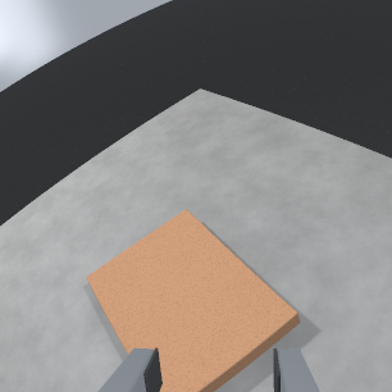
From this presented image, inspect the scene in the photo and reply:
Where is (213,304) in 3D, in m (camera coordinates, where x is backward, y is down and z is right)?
(-0.370, 0.108, 0.016)

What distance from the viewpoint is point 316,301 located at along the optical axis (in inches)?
14.10

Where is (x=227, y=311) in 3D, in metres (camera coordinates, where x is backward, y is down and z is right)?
(-0.358, 0.113, 0.029)

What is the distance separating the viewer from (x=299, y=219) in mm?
444

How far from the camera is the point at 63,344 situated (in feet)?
1.35

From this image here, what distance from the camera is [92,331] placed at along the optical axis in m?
0.41

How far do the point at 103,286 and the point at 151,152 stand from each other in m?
0.28

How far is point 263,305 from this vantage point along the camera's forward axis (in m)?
0.35

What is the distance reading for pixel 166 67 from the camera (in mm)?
2707

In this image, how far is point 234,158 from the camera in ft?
1.87

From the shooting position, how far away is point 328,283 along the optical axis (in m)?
0.37
